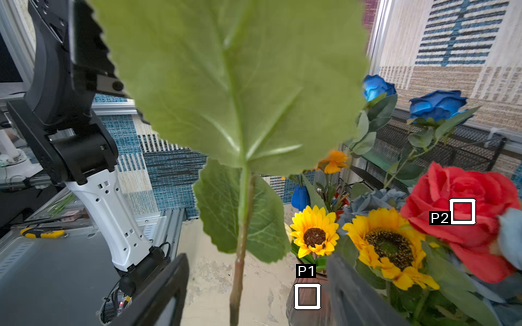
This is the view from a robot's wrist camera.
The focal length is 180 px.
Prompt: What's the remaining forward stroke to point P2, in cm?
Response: The gripper's remaining advance to be level with point P2 is 4.7 centimeters.

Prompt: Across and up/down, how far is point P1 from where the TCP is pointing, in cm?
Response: The lateral and vertical move bringing the gripper in line with point P1 is 9.3 centimeters right and 28.6 centimeters down.

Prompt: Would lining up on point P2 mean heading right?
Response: Yes

